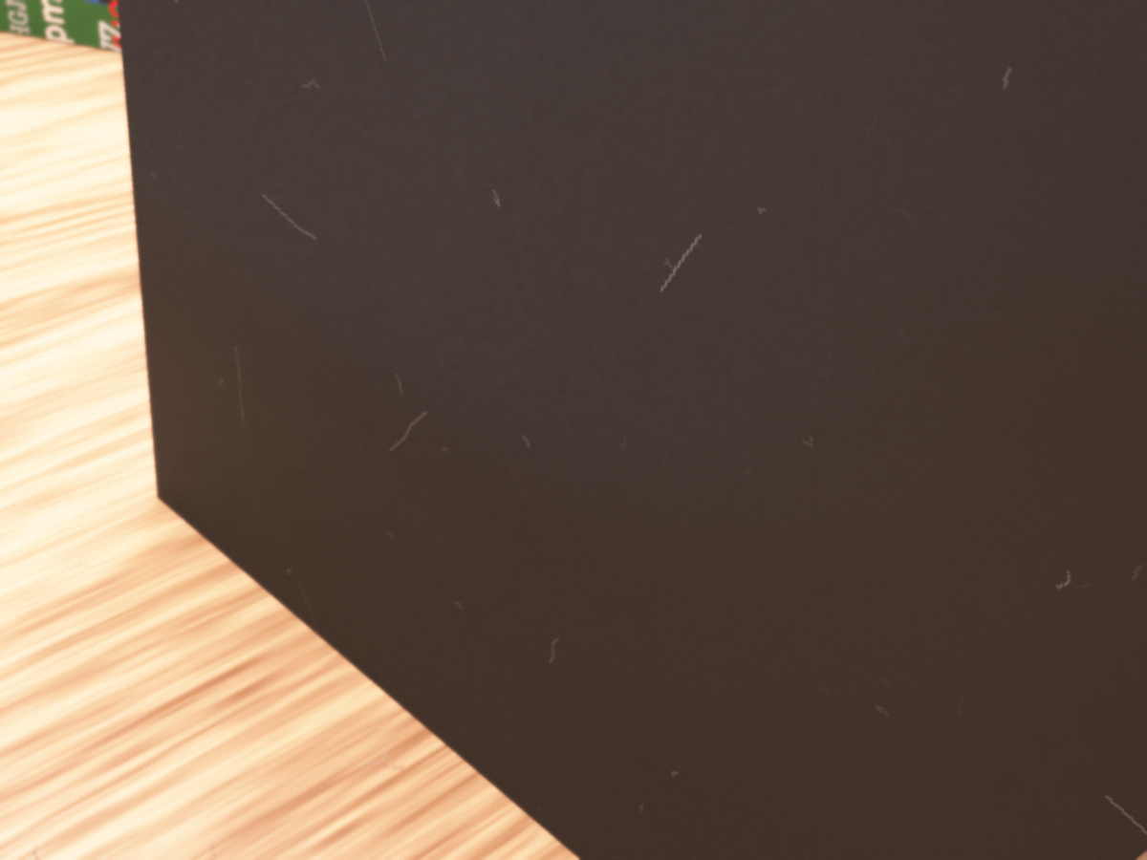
Between the surface at (30, 334) and the surface at (204, 402), the nearer to the camera turns out to be the surface at (204, 402).
By my estimate, the surface at (202, 617) is 28cm from the camera.
Along the camera's viewing axis, the surface at (1123, 273) is 12cm out.
Of the surface at (789, 444) and the surface at (292, 452), the one with the larger depth is the surface at (292, 452).
Measured from the camera, the surface at (273, 794) is 26cm away.
The segment joining the surface at (292, 452) and the surface at (204, 402) has a length of 3cm.
